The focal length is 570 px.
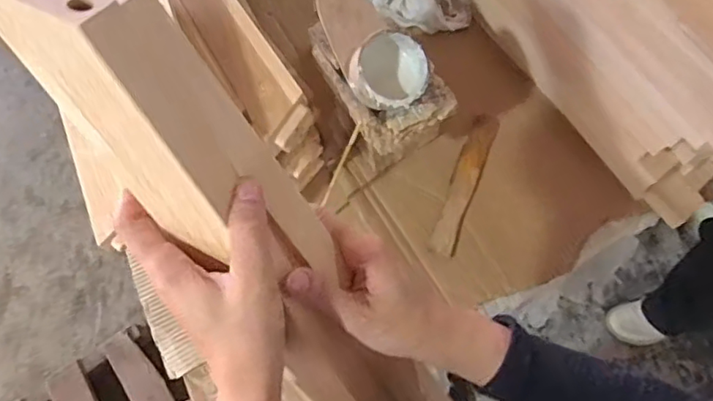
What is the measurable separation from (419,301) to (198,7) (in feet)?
1.50

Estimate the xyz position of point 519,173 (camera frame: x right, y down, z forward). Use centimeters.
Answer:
(22.2, -4.0, 78.4)

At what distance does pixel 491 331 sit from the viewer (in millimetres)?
406

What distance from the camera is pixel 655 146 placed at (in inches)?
26.07

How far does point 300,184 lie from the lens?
2.418 feet

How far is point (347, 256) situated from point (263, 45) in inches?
13.40

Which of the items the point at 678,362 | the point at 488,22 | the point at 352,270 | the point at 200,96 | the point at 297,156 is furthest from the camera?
the point at 678,362

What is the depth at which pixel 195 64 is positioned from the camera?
31.7cm

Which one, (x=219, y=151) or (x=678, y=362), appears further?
(x=678, y=362)

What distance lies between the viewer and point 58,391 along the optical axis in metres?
1.25

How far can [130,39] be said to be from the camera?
279 mm

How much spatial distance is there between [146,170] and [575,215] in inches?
23.93

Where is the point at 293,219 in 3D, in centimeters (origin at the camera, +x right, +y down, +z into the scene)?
(-4.0, 1.1, 36.4)

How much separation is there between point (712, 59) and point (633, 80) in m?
0.08

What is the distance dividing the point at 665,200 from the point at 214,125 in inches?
24.84

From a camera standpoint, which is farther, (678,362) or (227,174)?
(678,362)

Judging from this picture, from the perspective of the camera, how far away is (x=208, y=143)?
31.8 centimetres

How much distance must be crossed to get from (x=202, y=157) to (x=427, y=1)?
0.61 m

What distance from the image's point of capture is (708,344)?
1.36 meters

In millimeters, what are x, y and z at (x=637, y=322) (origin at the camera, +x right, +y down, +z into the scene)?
(649, 275, 1368)

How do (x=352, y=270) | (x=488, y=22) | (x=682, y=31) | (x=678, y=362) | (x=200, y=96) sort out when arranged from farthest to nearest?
(x=678, y=362), (x=488, y=22), (x=682, y=31), (x=352, y=270), (x=200, y=96)

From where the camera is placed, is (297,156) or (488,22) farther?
(488,22)

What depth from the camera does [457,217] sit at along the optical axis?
75.9cm
